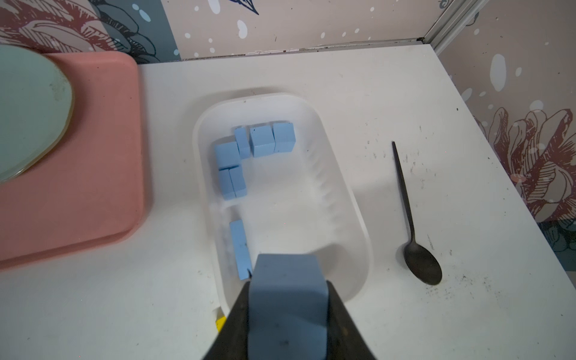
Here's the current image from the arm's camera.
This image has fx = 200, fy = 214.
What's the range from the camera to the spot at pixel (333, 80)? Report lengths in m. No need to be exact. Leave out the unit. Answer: 0.38
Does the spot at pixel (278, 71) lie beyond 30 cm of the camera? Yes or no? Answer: Yes.
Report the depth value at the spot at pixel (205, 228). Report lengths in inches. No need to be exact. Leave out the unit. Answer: 10
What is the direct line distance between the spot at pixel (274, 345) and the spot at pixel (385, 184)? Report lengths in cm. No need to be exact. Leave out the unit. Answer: 30
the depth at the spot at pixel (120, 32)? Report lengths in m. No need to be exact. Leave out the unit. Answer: 0.30
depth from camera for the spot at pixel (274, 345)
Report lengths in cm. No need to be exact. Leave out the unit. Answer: 8
